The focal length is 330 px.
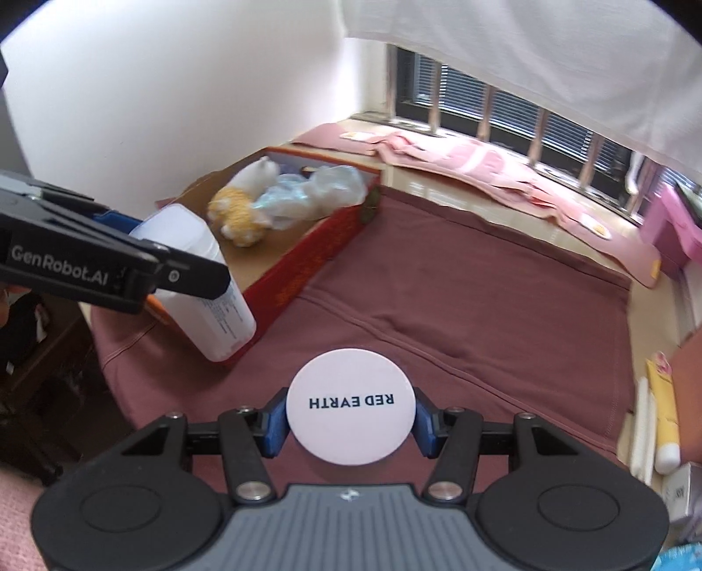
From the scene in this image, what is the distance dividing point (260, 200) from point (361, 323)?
0.20 meters

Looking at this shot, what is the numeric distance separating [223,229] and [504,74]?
1.984 ft

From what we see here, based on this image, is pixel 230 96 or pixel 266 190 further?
pixel 230 96

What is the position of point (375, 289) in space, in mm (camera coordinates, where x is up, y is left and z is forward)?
(32, -28, 371)

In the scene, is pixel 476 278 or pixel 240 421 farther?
pixel 476 278

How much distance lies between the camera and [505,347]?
0.32 metres

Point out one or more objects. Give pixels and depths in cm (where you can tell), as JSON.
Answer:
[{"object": "yellow tube", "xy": [663, 409]}, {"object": "maroon cloth", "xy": [461, 299], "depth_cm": 36.0}]

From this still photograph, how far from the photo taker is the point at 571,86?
39.3cm

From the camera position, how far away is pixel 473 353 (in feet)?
1.02

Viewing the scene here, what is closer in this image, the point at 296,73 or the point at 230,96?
the point at 230,96

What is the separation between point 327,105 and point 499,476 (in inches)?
34.82

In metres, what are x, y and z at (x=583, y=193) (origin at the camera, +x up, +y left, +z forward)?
(0.278, -0.522, 0.558)

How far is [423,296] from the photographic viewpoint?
0.36 metres

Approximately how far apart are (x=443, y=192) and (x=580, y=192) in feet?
1.18

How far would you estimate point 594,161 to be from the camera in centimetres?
49.9

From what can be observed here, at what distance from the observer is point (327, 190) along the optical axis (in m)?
0.34

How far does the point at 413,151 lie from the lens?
62.1 centimetres

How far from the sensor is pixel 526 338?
1.060ft
